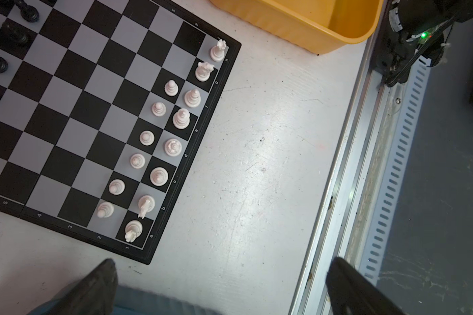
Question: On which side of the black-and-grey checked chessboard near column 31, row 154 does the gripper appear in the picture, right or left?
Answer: Right

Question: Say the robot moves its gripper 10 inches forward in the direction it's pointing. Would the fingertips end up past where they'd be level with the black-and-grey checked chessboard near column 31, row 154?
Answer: Yes

